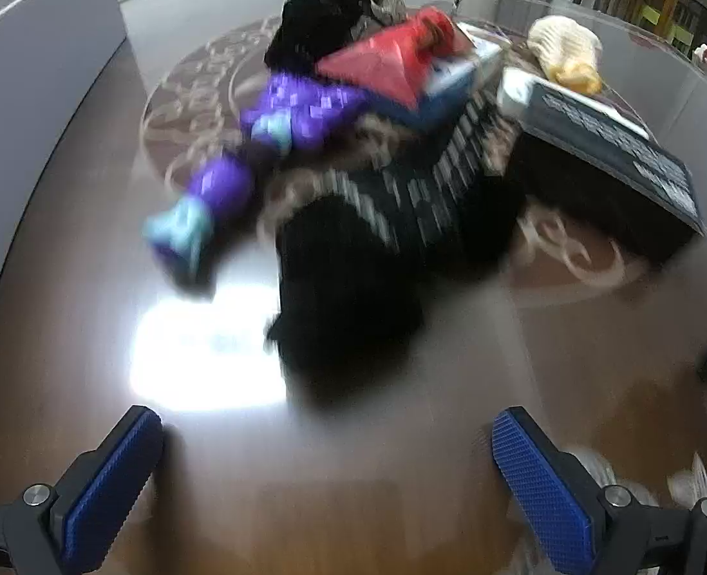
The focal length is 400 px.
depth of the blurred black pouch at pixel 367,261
10.0 centimeters.
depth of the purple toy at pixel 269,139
15.4 centimeters.
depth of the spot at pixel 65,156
18.5 centimeters.
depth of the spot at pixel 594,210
15.8 centimeters.
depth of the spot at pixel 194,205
13.2 centimeters.
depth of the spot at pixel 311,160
17.8 centimeters.
